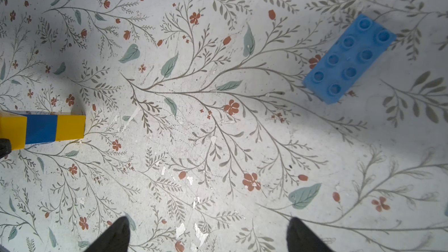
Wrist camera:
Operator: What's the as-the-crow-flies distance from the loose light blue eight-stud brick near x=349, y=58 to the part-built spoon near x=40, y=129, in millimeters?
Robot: My estimate is 320 mm.
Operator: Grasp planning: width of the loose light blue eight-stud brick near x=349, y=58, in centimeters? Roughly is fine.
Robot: Something like 3 cm.
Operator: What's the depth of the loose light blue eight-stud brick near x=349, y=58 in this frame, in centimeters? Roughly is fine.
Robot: Looks like 16 cm.
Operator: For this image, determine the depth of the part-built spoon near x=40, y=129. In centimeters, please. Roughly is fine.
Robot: Its depth is about 22 cm.
